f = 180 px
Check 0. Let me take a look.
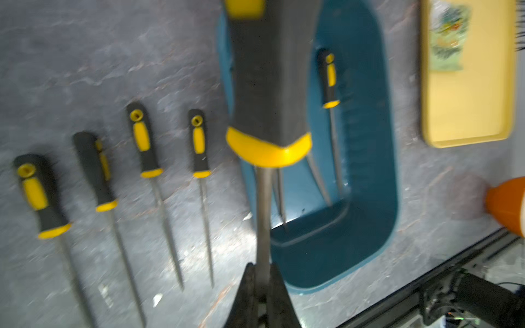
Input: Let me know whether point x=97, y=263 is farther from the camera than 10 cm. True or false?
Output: true
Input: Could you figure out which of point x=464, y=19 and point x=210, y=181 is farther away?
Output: point x=464, y=19
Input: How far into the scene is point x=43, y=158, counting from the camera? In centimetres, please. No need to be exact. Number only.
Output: 14
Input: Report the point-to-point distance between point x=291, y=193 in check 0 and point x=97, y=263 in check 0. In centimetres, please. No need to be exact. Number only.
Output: 20
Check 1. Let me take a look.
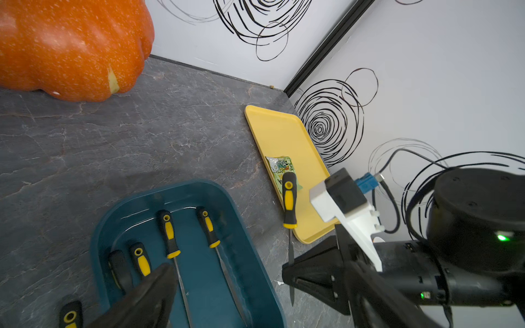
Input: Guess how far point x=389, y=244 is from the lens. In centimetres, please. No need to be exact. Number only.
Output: 20
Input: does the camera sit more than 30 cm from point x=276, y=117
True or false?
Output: true
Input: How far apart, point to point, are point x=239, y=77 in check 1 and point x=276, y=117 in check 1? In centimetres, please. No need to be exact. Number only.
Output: 19
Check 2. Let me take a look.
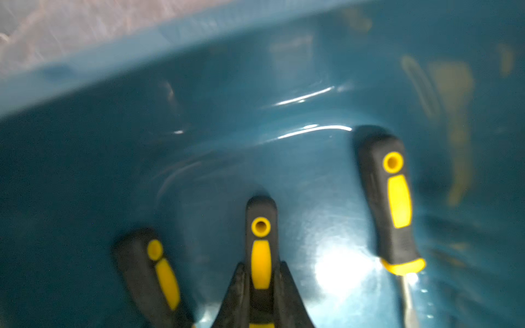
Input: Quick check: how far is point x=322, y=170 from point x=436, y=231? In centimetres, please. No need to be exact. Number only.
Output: 6
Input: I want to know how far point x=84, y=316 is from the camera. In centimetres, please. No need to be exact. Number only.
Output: 7
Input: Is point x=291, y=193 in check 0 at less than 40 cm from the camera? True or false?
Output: true
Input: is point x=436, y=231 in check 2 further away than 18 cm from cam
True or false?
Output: false
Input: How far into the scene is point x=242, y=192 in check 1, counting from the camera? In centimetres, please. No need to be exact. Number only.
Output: 39
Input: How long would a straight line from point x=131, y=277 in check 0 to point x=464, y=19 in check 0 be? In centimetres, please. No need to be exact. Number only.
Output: 57
